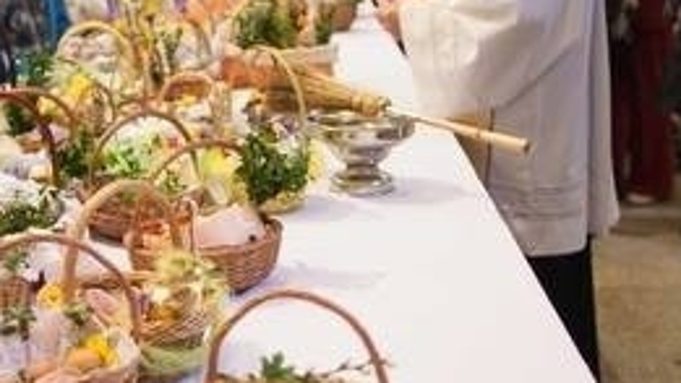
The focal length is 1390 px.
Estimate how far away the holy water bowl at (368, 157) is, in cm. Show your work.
Endpoints: (317, 128), (414, 128)
True size ≈ 25.1 cm
Size in the image = 414 - 317 = 97 px
Distance = focal length * true size / size in the image = 1390 * 25.1 / 97 = 359.7 cm
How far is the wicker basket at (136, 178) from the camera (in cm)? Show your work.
Endpoints: (142, 109), (142, 250)
True size ≈ 32.5 cm
Size in the image = 250 - 109 = 141 px
Distance = focal length * true size / size in the image = 1390 * 32.5 / 141 = 320.4 cm
